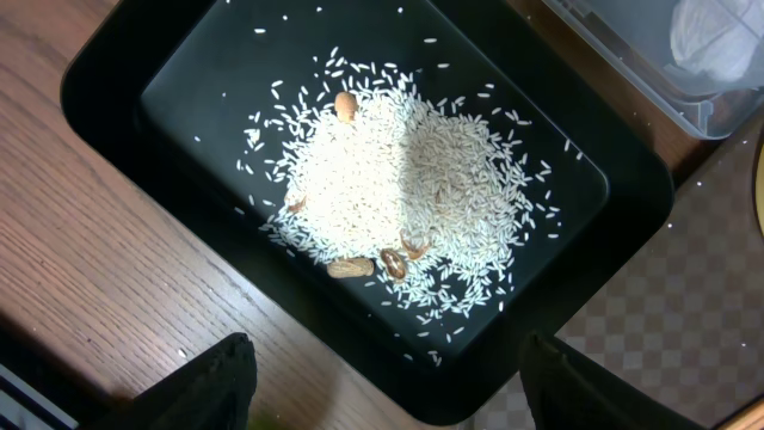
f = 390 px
how much to nudge the hand left or right for the black tray at pixel column 147, row 83
[1] 5.4 inches left [2] 5.4 inches right
Answer: 1
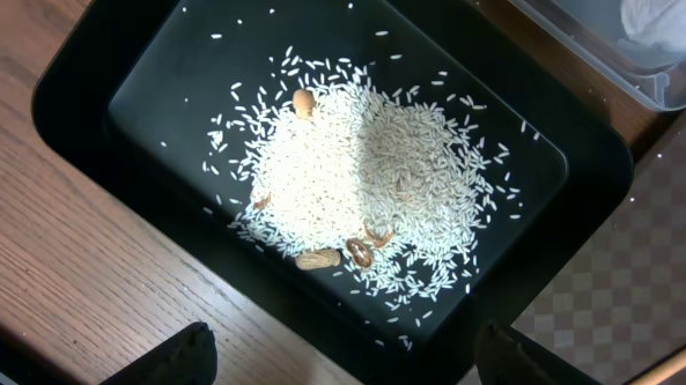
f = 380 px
how much to nudge the hand left or right for the black tray at pixel column 112, row 108
[1] 5.5 inches left [2] 5.5 inches right
Answer: 1
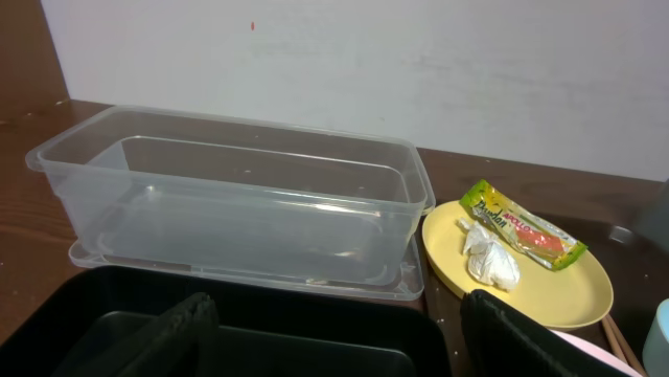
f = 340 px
how much to nudge the hand left or right for the black tray at pixel column 294, row 334
[1] 1.3 inches left [2] 1.3 inches right
Answer: 1
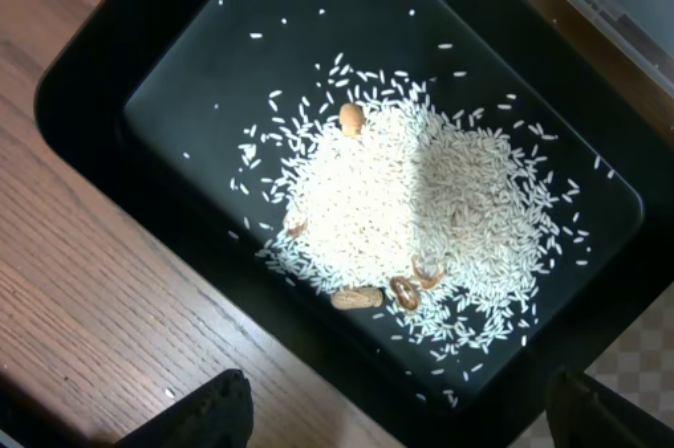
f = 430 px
how much to nudge the hand left or right for the black tray at pixel column 161, row 60
[1] 4.7 inches right [2] 4.7 inches left
Answer: 2
